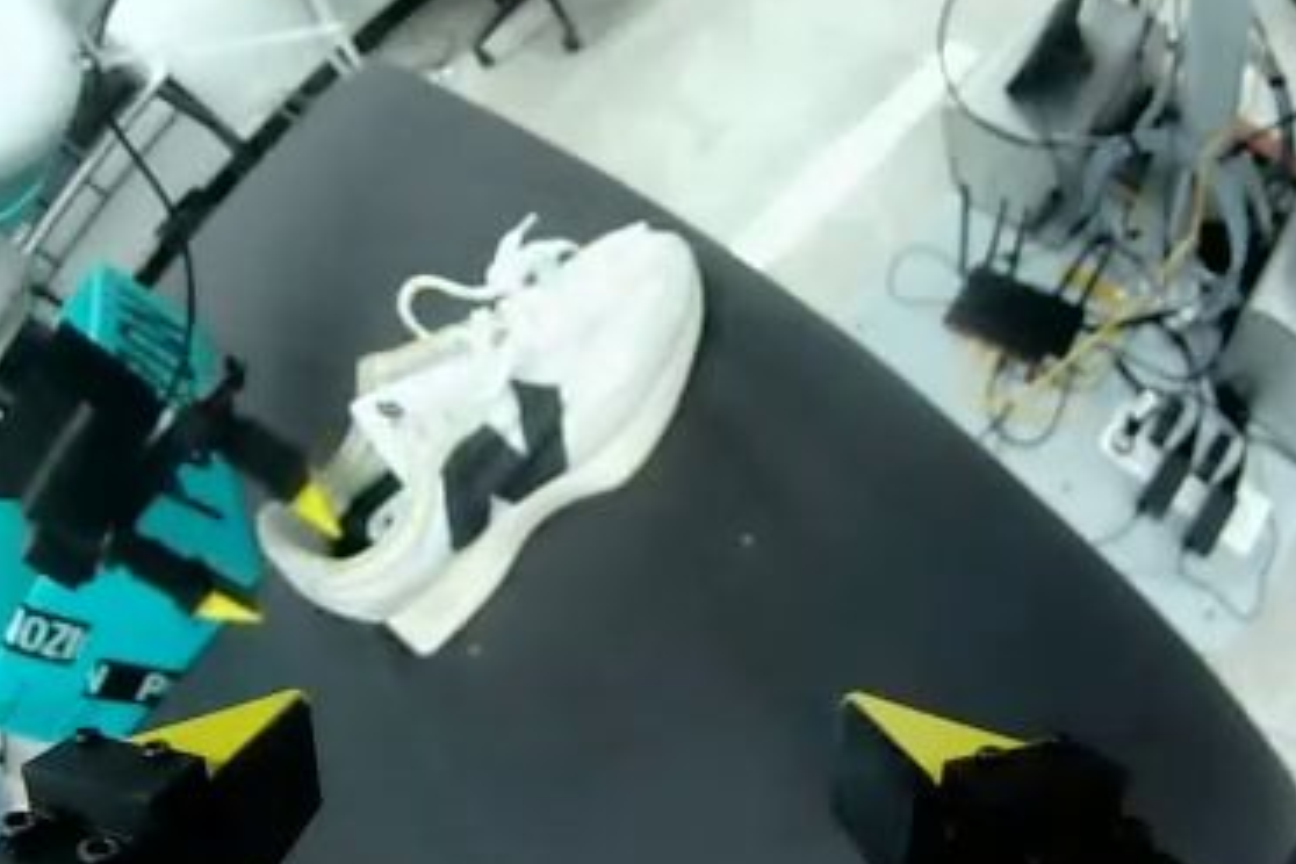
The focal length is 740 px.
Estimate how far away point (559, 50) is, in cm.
213.2
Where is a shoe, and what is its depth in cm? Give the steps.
Pixel: (520, 409)
Endpoints: (371, 621), (612, 234)
Size in pixels = √((612 − 371)² + (621 − 234)²) = 456 px
Physical size ≈ 25.5 cm
Distance = focal length × physical size / size in pixels = 740 × 25.5 / 456 = 41.4 cm
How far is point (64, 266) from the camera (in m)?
2.705
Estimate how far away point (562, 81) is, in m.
2.037
